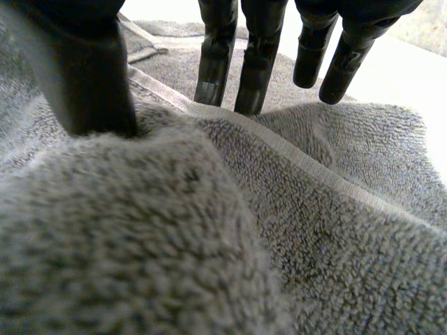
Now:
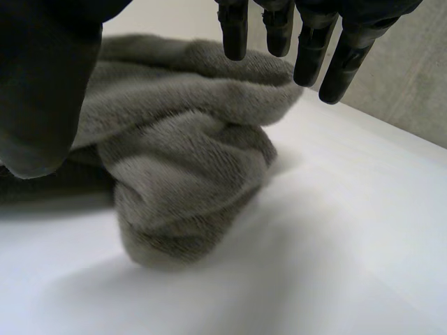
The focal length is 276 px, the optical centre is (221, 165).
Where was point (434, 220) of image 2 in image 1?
out of view
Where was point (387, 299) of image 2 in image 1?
out of view
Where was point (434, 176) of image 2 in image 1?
out of view
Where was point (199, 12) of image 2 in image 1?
out of view
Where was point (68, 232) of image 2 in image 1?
out of view
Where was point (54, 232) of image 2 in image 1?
out of view
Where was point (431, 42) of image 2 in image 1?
out of view
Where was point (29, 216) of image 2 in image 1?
out of view
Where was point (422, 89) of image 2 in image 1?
out of view
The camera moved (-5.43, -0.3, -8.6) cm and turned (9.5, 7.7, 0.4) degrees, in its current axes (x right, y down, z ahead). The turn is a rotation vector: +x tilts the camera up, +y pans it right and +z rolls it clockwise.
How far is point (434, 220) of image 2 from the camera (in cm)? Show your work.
In image 1: out of view, so can't triangulate
Estimated depth ≈ 30.0 cm
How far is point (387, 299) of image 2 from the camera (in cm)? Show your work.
In image 1: out of view, so can't triangulate
Estimated depth ≈ 18.8 cm
